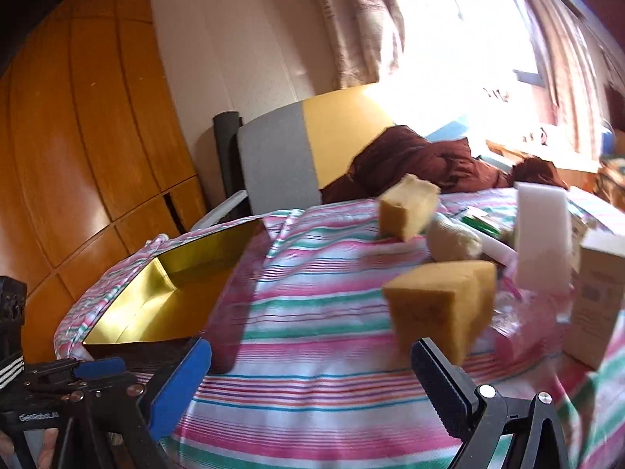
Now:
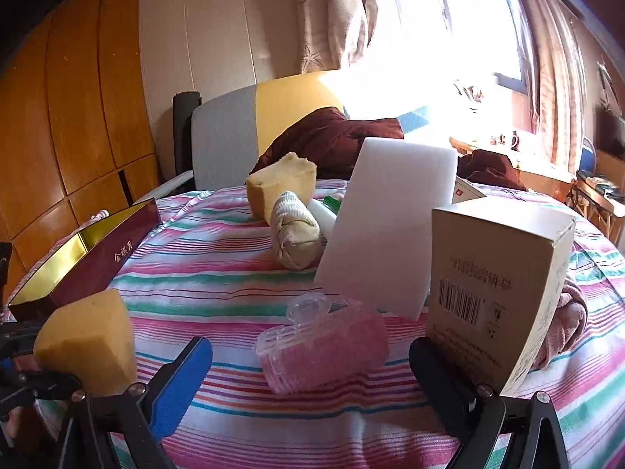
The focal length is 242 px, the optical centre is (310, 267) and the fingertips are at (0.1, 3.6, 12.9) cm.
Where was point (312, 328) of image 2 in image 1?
[524, 311]
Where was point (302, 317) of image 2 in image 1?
[507, 308]
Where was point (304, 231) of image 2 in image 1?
[475, 247]
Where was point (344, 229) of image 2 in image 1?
[527, 250]
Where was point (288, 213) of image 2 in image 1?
[463, 233]
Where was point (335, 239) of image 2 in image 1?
[523, 257]
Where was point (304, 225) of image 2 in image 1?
[475, 242]
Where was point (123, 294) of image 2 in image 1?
[285, 320]
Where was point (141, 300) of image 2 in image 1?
[323, 323]
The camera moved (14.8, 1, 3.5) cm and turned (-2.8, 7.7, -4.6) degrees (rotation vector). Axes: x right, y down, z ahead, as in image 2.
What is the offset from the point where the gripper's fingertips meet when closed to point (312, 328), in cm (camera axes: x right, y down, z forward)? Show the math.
In image 1: (524, 311)
Lens distortion: too large to triangulate
Estimated depth ~ 12.2 cm
Right of the camera = (x - centre x) * depth / focal length = (312 - 310) * 12.2 / 242 = 0.1 cm
Down from the camera = (y - centre y) * depth / focal length = (328 - 267) * 12.2 / 242 = 3.1 cm
Offset = (right, down, depth) - fingertips = (0.1, 3.1, 12.2) - (0.1, 3.6, 12.9) = (0.0, -0.5, -0.7) cm
Would closing now pinch that exact spot? yes
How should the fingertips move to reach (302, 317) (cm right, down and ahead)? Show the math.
In image 1: (507, 308)
Lens distortion: too large to triangulate
Estimated depth ~ 14.3 cm
Right of the camera = (x - centre x) * depth / focal length = (302 - 310) * 14.3 / 242 = -0.5 cm
Down from the camera = (y - centre y) * depth / focal length = (317 - 267) * 14.3 / 242 = 3.0 cm
Offset = (right, down, depth) - fingertips = (-0.5, 3.0, 14.3) - (0.1, 3.6, 12.9) = (-0.6, -0.6, 1.4) cm
Would closing now pinch that exact spot? maybe
